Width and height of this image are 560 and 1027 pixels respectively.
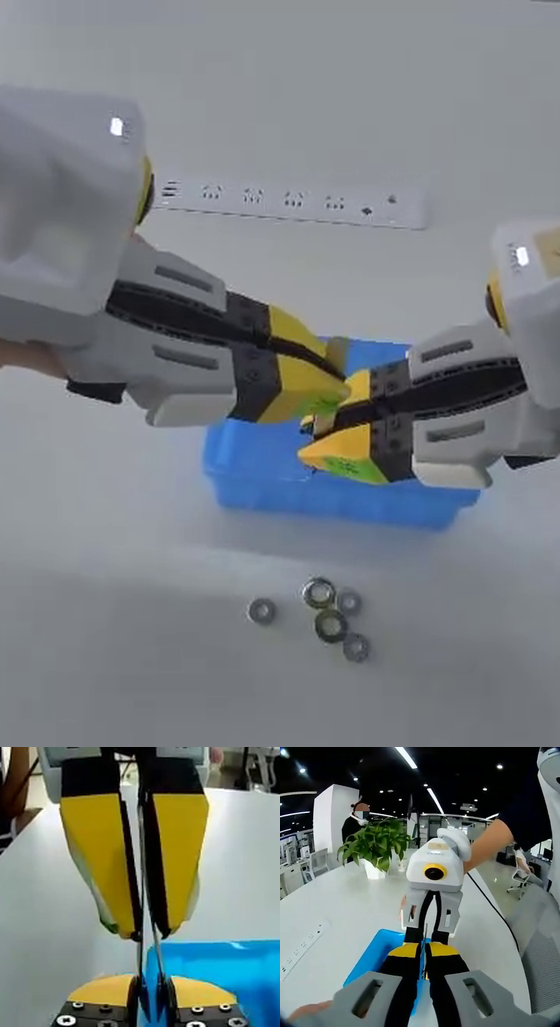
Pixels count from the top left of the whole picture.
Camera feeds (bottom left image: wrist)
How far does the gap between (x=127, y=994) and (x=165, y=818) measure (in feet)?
0.22

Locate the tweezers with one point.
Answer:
(160, 949)

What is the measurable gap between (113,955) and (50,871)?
0.564 ft

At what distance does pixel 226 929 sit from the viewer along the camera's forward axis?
0.908 ft

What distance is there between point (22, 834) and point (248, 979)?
1.425 feet

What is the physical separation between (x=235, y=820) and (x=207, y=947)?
39.1 centimetres

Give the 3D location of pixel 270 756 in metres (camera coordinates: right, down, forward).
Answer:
(1.097, -1.075, 1.889)

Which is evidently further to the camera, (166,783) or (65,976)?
(65,976)

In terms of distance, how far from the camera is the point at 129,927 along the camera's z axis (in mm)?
76

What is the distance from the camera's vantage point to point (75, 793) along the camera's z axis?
8.8cm

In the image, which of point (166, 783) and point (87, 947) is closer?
point (166, 783)

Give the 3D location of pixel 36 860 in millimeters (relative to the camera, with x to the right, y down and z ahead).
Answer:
(-157, -38, 388)

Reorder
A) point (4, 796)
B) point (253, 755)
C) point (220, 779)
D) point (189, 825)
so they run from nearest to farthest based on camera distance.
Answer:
1. point (189, 825)
2. point (4, 796)
3. point (253, 755)
4. point (220, 779)

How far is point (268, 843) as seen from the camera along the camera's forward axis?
0.43 meters

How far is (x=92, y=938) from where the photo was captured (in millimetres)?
270

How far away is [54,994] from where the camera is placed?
21.3 centimetres

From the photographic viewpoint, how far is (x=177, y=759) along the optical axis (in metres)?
0.10

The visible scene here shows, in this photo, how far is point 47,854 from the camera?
0.40 meters
